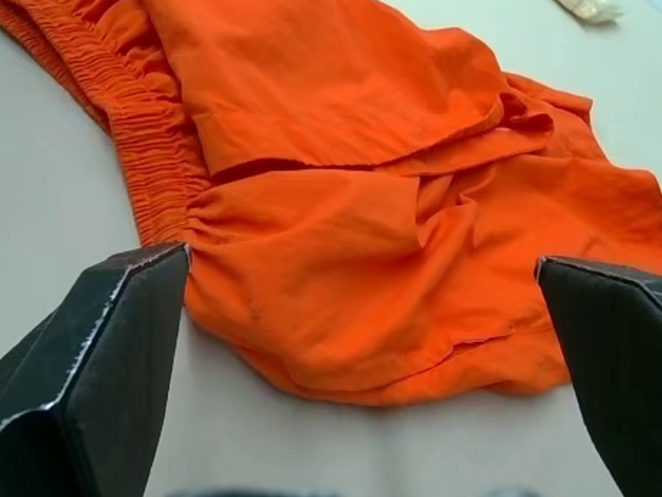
Input: Let me know the depth of the point at [562, 326].
(A) 13.5 inches (B) 3.7 inches (C) 7.1 inches (D) 2.0 inches
Output: B
Input: Say the depth of the point at [134, 42].
(A) 38.8 inches (B) 24.9 inches (C) 16.0 inches (D) 10.3 inches
Output: D
Input: Distance from camera to the point at [552, 0]: does it exceed 10 inches?
(A) Yes (B) No
Output: A
Input: Quick one: depth of the point at [128, 112]?
(A) 9.4 inches (B) 2.6 inches (C) 4.9 inches
Output: A
Input: Kindly provide the distance between the point at [96, 276] and the point at [562, 326].
(A) 2.9 inches (B) 1.4 inches
Output: A
